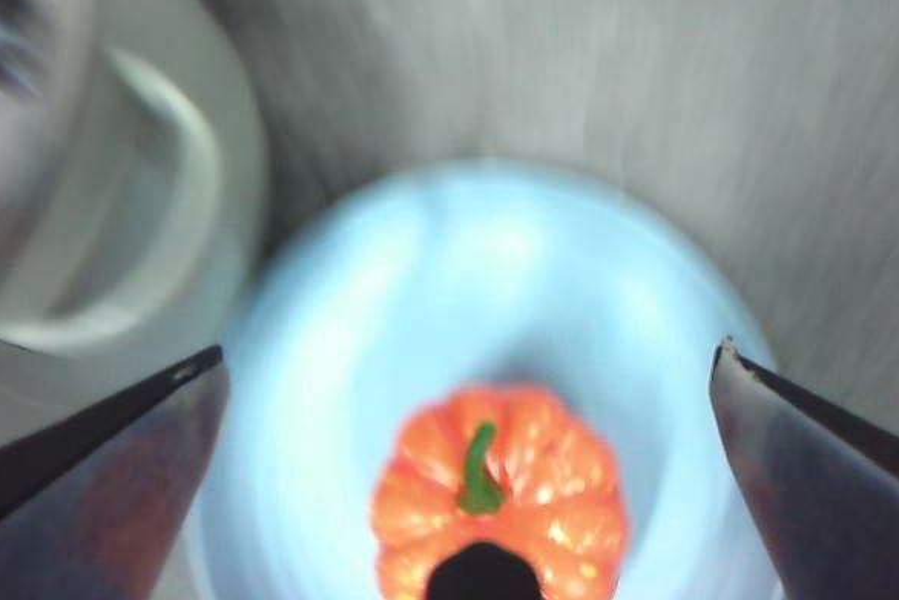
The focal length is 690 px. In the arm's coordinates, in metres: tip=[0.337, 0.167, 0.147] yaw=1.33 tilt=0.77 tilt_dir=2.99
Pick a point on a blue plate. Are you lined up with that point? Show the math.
Blue plate: at (431, 280)
Spot straight below the gripper: (489, 419)
Offset right in the picture ≈ -0.026 m
Offset up in the picture ≈ 0.060 m
Picture right, in the arm's axes = (cos(yaw), sin(yaw)) = (cos(1.33), sin(1.33)) = (0.238, 0.971)
Picture up, in the arm's axes = (-sin(yaw), cos(yaw)) = (-0.971, 0.238)
Move = offset right * picture right + offset up * picture up = -0.026 * (0.238, 0.971) + 0.060 * (-0.971, 0.238) = (-0.064, -0.011) m
New position = tip + move = (0.337, 0.167) + (-0.064, -0.011) = (0.273, 0.156) m
Length of the move = sqrt((-0.064)^2 + (-0.011)^2) = 0.065 m
Lined up (within 0.02 m)? 0.065 >= 0.02, so no
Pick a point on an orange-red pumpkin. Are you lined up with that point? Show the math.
Orange-red pumpkin: at (497, 494)
Spot straight below the gripper: (489, 419)
Offset right in the picture ≈ 0.002 m
Offset up in the picture ≈ -0.021 m
Picture right, in the arm's axes = (cos(yaw), sin(yaw)) = (cos(1.33), sin(1.33)) = (0.238, 0.971)
Picture up, in the arm's axes = (-sin(yaw), cos(yaw)) = (-0.971, 0.238)
Move = offset right * picture right + offset up * picture up = 0.002 * (0.238, 0.971) + (-0.021) * (-0.971, 0.238) = (0.021, -0.003) m
New position = tip + move = (0.337, 0.167) + (0.021, -0.003) = (0.358, 0.164) m
Length of the move = sqrt(0.021^2 + (-0.003)^2) = 0.021 m
Lined up (within 0.02 m)? 0.021 >= 0.02, so no
